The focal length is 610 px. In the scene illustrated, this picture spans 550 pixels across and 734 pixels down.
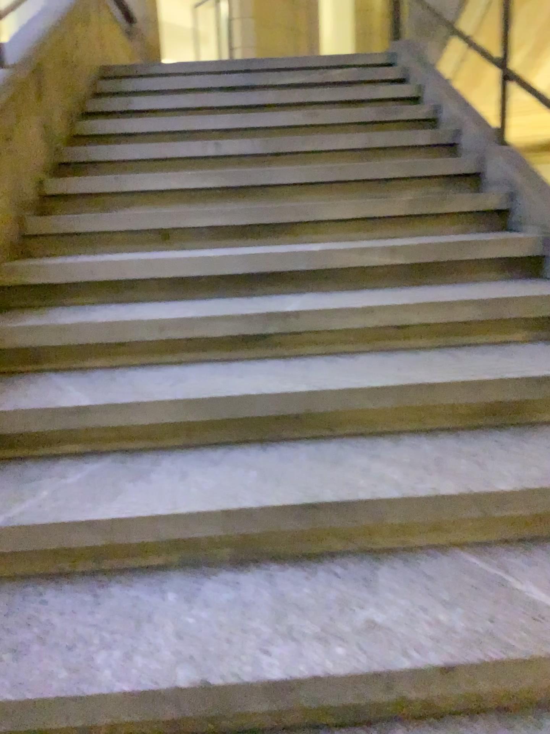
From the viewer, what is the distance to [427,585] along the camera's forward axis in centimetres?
126

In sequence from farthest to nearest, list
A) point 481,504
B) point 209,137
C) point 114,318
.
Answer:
point 209,137 > point 114,318 > point 481,504

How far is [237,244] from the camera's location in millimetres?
2438

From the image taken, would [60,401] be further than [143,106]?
No

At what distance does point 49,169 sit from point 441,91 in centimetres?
210

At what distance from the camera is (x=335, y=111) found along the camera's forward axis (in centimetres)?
326

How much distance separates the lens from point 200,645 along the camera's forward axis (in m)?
1.11

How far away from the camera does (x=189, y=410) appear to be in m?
1.61

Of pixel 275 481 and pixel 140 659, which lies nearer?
pixel 140 659

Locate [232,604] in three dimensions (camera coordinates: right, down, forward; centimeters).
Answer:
(-8, 49, 122)

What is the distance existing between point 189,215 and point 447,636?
1826 mm

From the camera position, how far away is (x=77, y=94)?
3.33m

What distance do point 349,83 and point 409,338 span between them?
2.30 metres

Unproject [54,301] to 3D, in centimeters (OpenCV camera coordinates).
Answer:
(-75, -20, 210)

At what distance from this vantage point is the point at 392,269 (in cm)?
228

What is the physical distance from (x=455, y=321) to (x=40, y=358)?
1.29 metres

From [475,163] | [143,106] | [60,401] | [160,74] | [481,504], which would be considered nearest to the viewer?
[481,504]

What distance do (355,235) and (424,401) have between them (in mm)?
1015

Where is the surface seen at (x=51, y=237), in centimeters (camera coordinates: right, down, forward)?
(-86, -47, 238)

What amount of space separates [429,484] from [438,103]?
8.32ft

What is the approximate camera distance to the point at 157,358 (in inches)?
74.5

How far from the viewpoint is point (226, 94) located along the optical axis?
359 cm

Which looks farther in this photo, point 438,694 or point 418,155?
point 418,155
